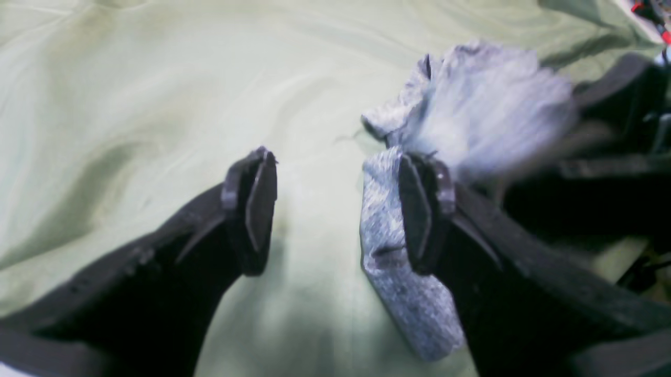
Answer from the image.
Distance of the green cloth @ (158,105) from the lens? Roughly is fine. Answer: Roughly 0.25 meters
hey which is further back, pixel (312,51) or pixel (339,294) Answer: Pixel (312,51)
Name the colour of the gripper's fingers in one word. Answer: Black
Depth difference? pixel (19,81) vs. pixel (250,252). Roughly is fine. Answer: Roughly 0.17 meters
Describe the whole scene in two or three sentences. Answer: Two dark gripper fingers reach in from the lower corners over a pale green, wrinkled cloth. A crumpled piece of grey fabric lies on the cloth, partly behind the right finger. Another dark, blurry object, which may be part of a second gripper, is at the right edge over the grey fabric.
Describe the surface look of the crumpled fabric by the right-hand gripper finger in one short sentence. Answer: It has a mottled, heathered grey look with folds and wrinkles.
